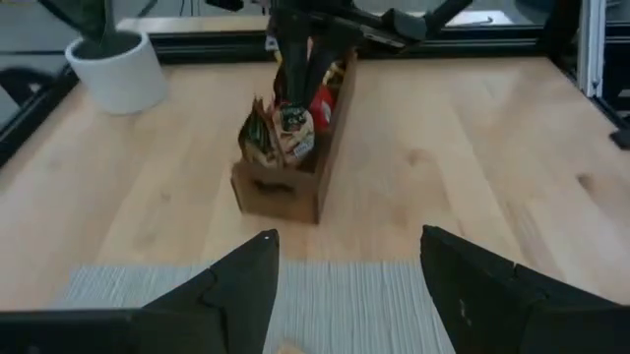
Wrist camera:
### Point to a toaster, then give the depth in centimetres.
not found

